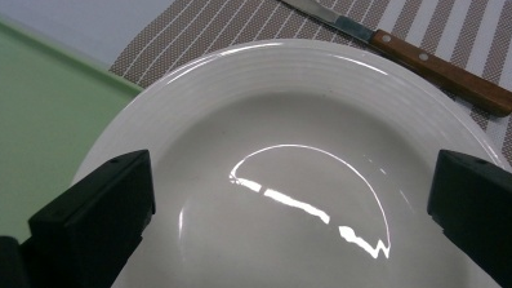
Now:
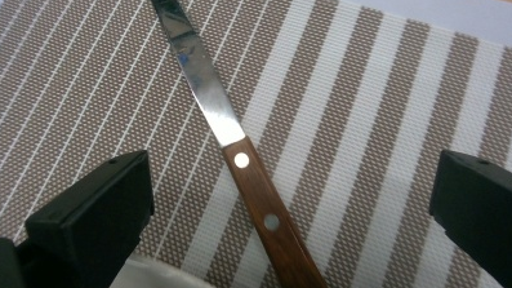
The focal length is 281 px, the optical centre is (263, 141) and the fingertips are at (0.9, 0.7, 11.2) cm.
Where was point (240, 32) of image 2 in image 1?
[362, 4]
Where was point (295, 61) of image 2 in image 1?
[406, 7]
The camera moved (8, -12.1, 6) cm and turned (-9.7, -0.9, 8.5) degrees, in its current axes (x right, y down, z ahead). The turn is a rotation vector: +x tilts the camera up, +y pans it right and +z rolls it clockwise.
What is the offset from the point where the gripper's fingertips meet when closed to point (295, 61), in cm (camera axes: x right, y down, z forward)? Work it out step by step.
Match in image 1: (406, 7)
Lens distortion: small
Corrected for the turn = (406, 7) rotated by (9.7, 0.9, -8.5) degrees = (400, -82)
Shift in y = -82 - 61 = -143 px
Pixels from centre = -82 - 141 = -223 px
Depth = (focal length * move down - pixels from centre * move ahead) / shift = (281 * (-12.1) - (-223) * 6) / (-143) = (-3400.1 - (-1338)) / (-143) = -2062.1 / (-143) = 14.4 cm
Right of the camera = (x - centre x) * depth / focal length = (295 - 263) * 14.4 / 281 = 1.6 cm
Down from the camera = (y - centre y) * depth / focal length = (61 - 141) * 14.4 / 281 = -4.1 cm
Offset = (right, down, depth) - fingertips = (1.6, -4.1, 14.4) - (0.9, 0.7, 11.2) = (0.7, -4.8, 3.2) cm
Would the fingertips close on that exact spot? no
